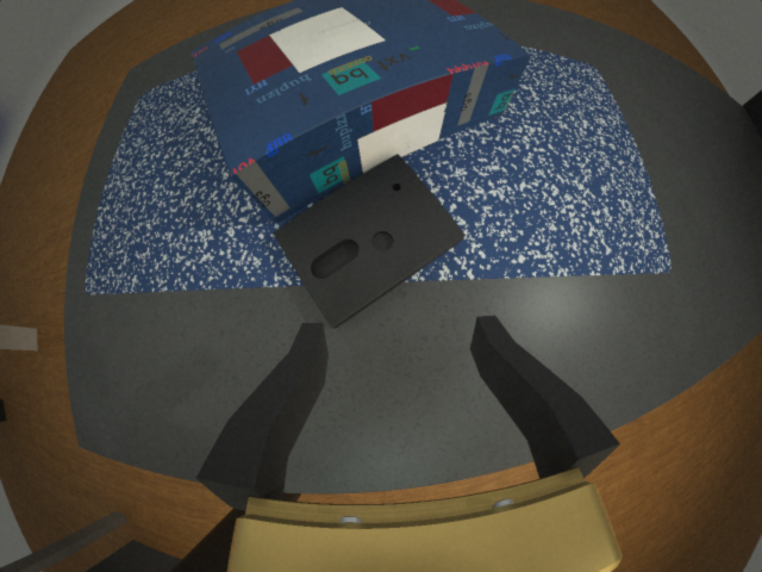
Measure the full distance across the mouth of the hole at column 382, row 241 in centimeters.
Approximately 1.5 centimeters.

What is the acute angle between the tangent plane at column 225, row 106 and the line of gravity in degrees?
Approximately 90°.

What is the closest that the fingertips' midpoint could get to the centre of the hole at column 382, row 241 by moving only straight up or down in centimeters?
Approximately 6.6 centimeters.

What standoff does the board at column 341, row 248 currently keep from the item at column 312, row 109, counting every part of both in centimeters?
Approximately 0.5 centimeters.

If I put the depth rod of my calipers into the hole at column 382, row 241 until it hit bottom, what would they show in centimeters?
Approximately 0.5 centimeters.

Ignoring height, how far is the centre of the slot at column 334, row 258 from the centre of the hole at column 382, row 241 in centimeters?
Approximately 3.5 centimeters.

